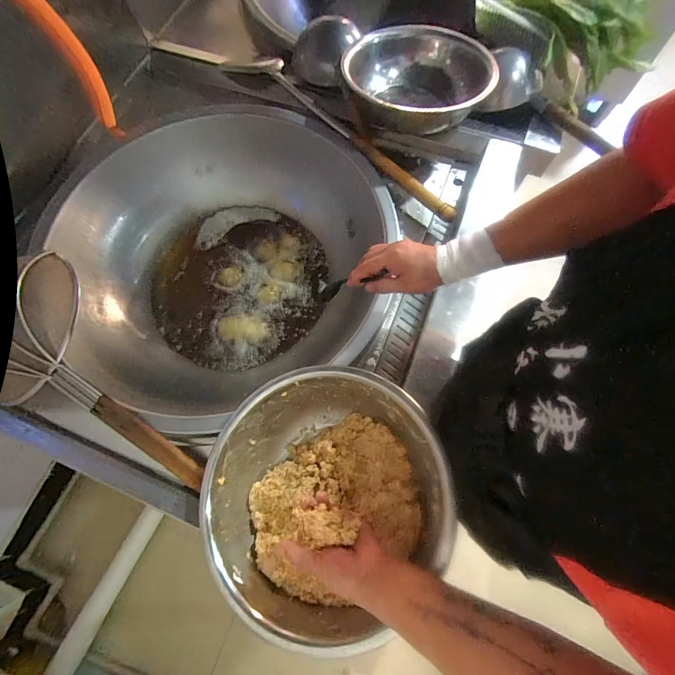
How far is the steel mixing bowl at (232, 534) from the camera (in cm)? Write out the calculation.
Edges: (327, 366), (327, 657)
True size ≈ 45.9 cm
Size in pixels = 657 − 366 = 291 px
Focal length ≈ 350 px
Depth = focal length × true size / size in pixels = 350 × 45.9 / 291 = 55.2 cm
